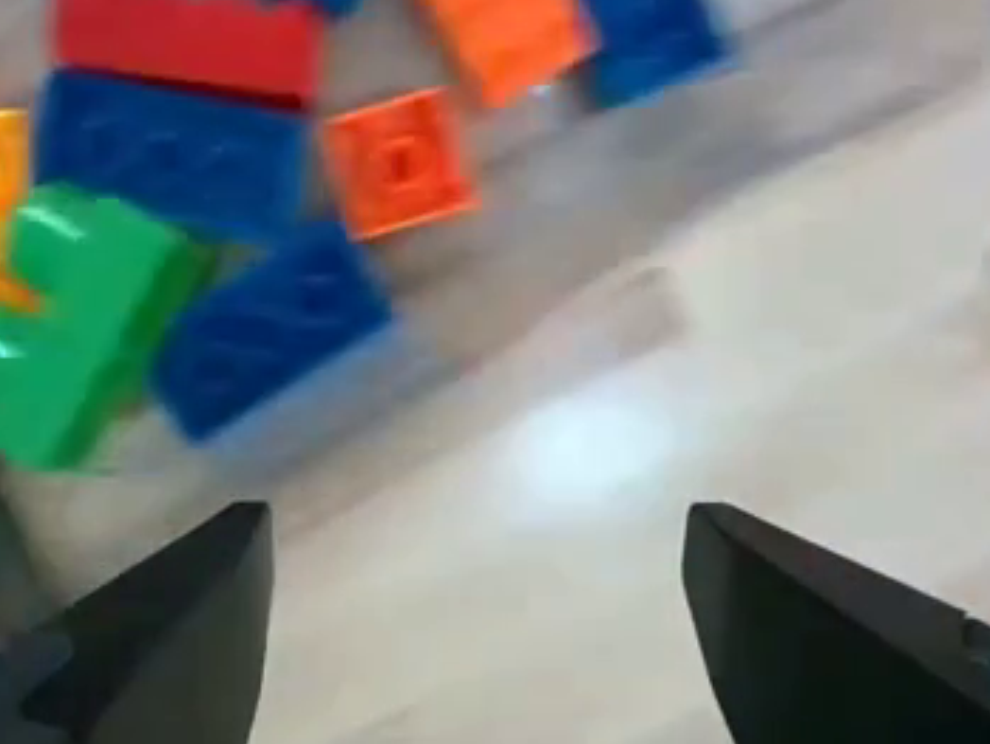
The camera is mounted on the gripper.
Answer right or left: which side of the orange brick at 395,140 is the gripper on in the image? right
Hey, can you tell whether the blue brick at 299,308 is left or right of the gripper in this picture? left
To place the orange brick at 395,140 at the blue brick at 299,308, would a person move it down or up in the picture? down
